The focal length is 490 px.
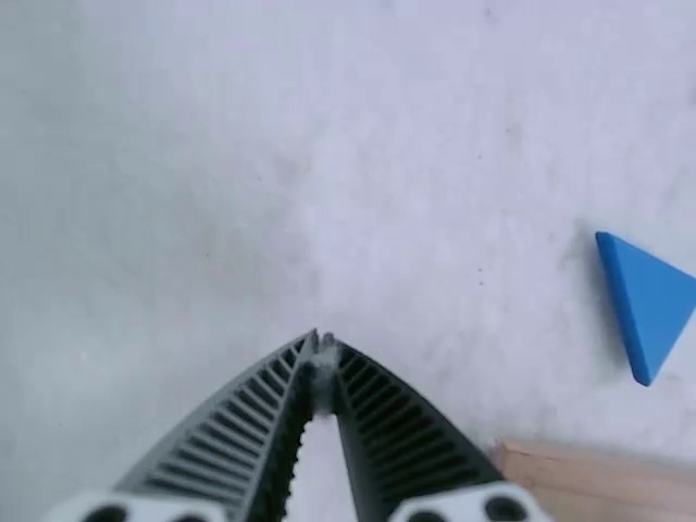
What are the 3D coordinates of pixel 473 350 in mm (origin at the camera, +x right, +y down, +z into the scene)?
(39, 28, 152)

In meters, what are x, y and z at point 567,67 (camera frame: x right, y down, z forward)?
(0.064, -0.057, 0.144)

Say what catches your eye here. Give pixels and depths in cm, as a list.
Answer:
- tray (593, 470): 15.2 cm

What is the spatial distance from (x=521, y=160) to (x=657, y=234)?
48mm

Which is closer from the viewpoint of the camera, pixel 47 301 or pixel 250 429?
pixel 250 429

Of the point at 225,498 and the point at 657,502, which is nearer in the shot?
the point at 225,498

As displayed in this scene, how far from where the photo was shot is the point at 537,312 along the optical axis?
151 mm

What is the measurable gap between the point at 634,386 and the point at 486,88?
103mm

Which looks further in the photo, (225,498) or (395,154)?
(395,154)

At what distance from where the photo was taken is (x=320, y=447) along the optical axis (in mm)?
154

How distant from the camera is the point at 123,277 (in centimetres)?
14.7

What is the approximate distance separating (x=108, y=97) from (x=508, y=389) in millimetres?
148

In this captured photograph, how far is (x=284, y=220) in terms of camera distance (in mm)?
146

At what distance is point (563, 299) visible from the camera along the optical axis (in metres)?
0.151

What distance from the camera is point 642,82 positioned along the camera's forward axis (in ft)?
0.476

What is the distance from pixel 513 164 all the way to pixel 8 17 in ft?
0.498

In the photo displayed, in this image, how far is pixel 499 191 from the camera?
14.7 cm

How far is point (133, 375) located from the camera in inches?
5.89
